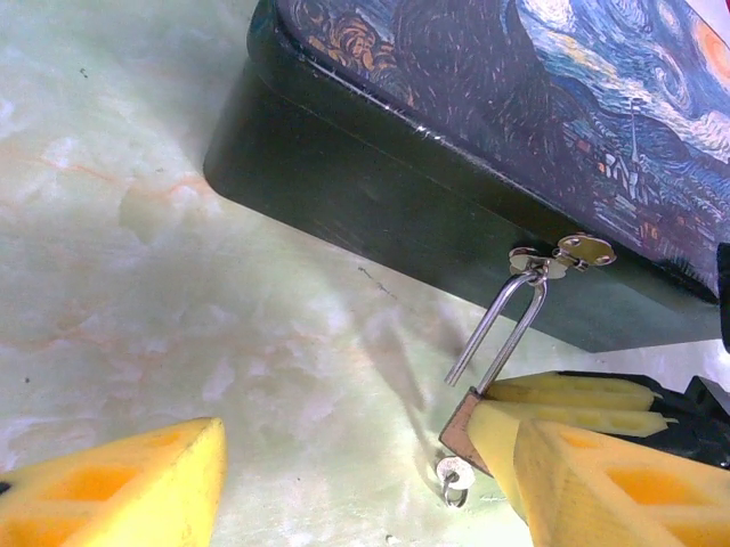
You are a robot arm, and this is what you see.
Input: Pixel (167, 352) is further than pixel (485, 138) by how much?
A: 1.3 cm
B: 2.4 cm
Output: B
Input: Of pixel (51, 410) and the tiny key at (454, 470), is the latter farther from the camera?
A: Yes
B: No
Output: A
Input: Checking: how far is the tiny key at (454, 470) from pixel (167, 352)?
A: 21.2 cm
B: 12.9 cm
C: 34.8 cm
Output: B
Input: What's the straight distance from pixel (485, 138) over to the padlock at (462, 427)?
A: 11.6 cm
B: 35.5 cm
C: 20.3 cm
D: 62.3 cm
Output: A
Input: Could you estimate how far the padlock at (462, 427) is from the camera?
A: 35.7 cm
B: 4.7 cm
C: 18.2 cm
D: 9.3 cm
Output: C
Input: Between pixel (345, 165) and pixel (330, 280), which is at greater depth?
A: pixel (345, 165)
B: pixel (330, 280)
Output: B
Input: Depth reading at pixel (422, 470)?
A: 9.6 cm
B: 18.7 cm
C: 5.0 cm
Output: B
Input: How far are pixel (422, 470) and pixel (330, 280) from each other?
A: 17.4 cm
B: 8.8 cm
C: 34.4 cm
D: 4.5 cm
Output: B
